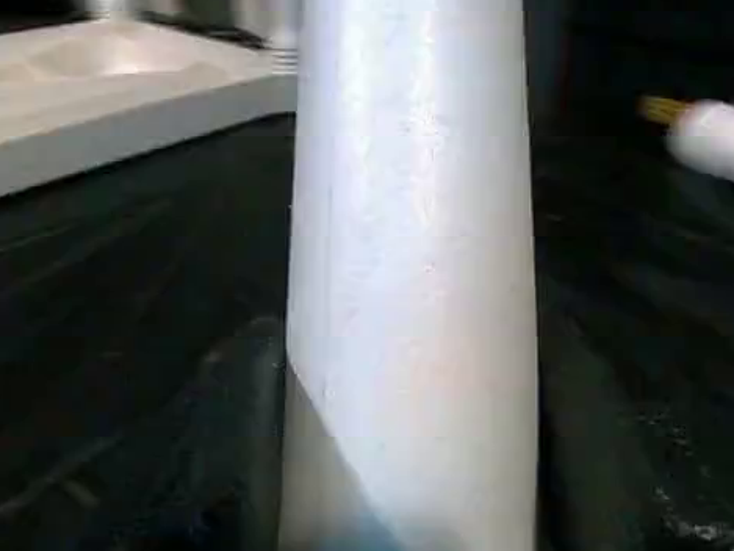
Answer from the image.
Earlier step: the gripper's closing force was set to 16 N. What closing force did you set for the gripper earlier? I set the closing force to 16 N.
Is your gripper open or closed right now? I can't tell, because no gripper fingers are clearly visible in this view.
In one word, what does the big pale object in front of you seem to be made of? Plastic
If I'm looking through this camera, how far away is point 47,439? 0.228 m
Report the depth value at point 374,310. 0.086 m
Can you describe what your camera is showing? A smooth, pale, column-like object fills the middle of the view against a dark surface, with part of a pale, flat-edged object at the upper left and a small white object with a yellow tip at the right.
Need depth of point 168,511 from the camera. 0.061 m
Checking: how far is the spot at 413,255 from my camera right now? 0.087 m
